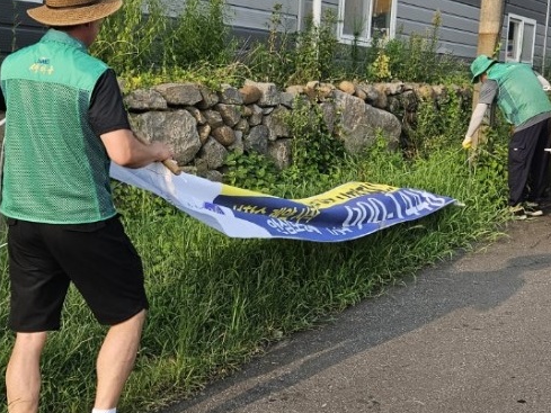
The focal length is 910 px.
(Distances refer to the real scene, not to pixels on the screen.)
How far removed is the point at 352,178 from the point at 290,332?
3.49 meters

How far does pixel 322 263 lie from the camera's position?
6329 millimetres

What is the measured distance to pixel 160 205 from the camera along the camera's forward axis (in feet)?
23.2

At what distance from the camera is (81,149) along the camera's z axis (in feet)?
11.6

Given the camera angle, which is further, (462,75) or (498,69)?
(462,75)

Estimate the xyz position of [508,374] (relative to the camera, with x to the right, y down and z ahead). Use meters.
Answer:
(1.24, 0.90, 4.84)

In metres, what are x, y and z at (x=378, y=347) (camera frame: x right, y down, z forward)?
(0.60, 0.82, 5.30)

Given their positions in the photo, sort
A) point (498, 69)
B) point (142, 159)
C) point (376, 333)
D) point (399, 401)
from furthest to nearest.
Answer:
point (498, 69) → point (376, 333) → point (399, 401) → point (142, 159)

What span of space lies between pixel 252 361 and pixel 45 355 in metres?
1.17

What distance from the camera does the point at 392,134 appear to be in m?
10.3

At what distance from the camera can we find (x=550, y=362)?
501cm

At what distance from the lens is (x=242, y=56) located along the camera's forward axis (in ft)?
33.5

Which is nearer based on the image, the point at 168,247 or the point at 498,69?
the point at 168,247

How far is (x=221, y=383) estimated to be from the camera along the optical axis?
471 centimetres

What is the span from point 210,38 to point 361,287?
3569 millimetres

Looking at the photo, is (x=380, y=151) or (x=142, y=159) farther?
(x=380, y=151)

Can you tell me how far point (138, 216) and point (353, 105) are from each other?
352 centimetres

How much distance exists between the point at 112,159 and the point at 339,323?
2590mm

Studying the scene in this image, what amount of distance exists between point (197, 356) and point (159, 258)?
125cm

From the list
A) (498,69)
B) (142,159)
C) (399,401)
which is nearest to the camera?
(142,159)

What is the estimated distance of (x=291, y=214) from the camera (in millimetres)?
5938

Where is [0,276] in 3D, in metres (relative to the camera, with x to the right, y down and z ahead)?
(-1.58, 0.40, 5.28)

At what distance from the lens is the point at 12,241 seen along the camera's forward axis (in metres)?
3.68
